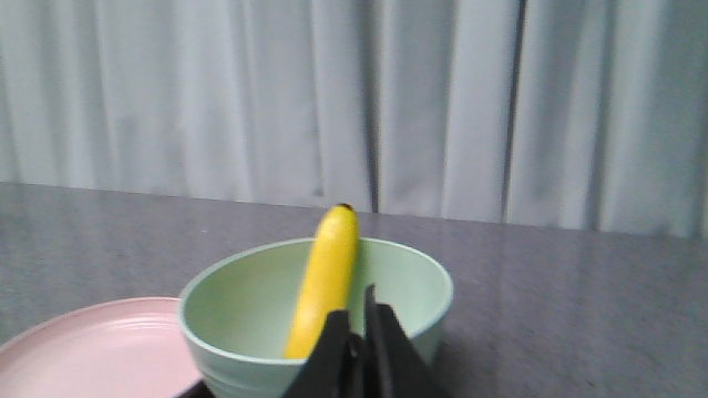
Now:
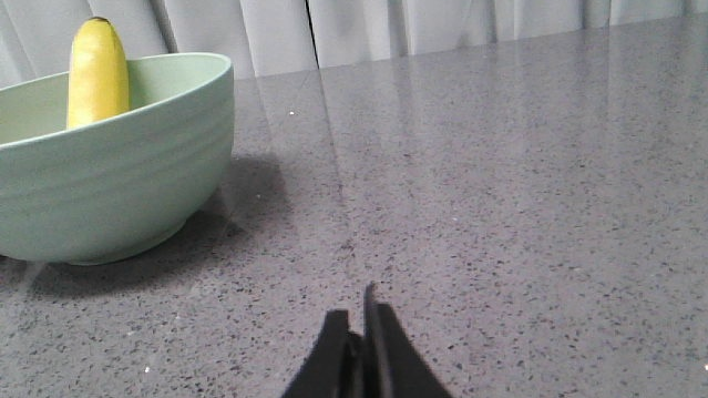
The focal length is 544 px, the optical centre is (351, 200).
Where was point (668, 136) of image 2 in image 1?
out of view
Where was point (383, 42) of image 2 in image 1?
[576, 211]
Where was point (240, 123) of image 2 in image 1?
hidden
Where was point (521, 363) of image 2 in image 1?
out of view
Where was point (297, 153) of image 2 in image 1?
[480, 342]
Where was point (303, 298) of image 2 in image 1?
out of view
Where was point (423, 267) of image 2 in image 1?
out of view
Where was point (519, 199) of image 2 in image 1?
out of view
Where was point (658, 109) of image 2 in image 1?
out of view
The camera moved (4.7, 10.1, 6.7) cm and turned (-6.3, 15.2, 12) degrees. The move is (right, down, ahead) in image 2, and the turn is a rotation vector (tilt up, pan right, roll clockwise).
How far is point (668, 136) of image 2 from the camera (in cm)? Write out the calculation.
Same point in image 1: out of view, so can't triangulate
Depth by eye ≈ 38.1 cm
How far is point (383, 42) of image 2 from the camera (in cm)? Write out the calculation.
Same point in image 1: (576, 211)
Lens distortion: small
Corrected for the turn = (576, 211) rotated by (6.3, -15.2, -12) degrees = (414, 123)
Shift in y = 123 - 42 = 81 px
Pixels from centre = 123 - 200 = -77 px
Depth = (focal length * move down - pixels from centre * move ahead) / shift = (544 * 10.1 - (-77) * 6.7) / 81 = (5494.4 - (-515.9)) / 81 = 6010.3 / 81 = 74.2 cm
